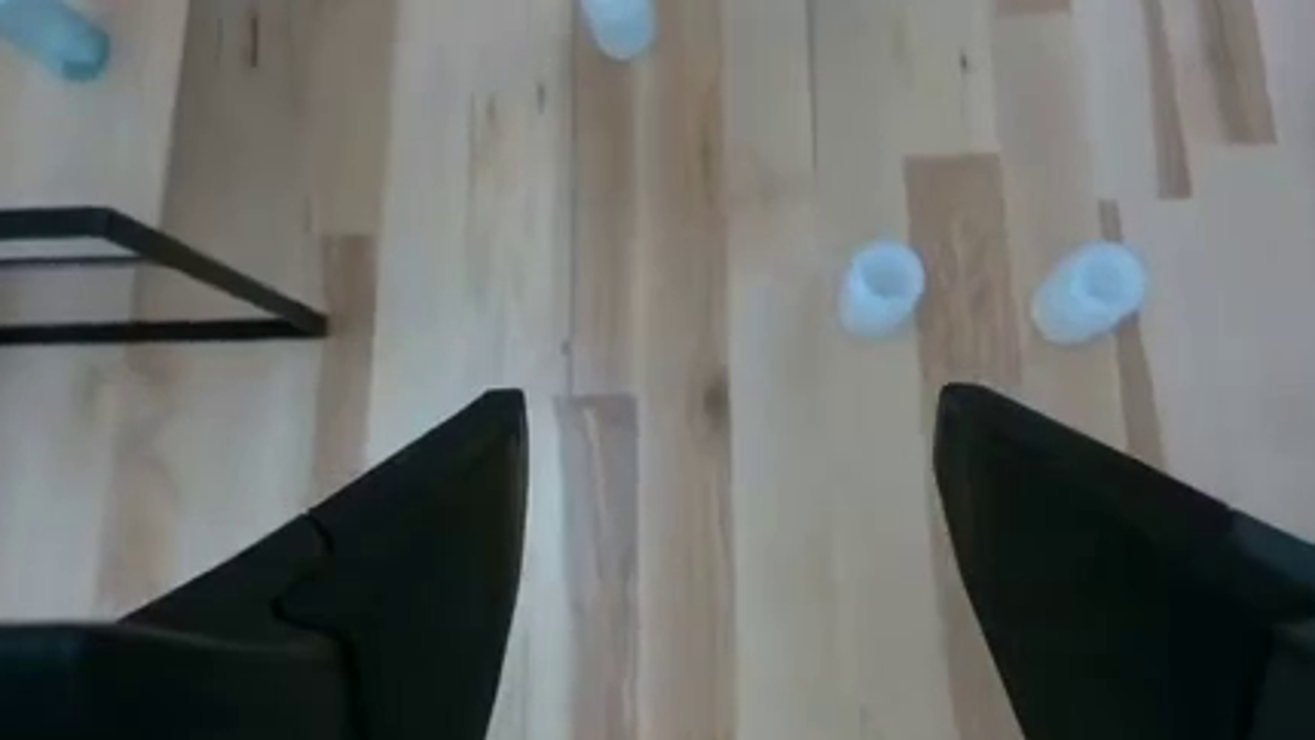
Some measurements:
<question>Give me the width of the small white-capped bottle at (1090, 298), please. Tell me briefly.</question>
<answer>Probably around 3.7 cm.</answer>
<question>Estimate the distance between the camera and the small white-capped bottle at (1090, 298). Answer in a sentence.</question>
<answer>The camera is 40.6 cm from the small white-capped bottle at (1090, 298).</answer>
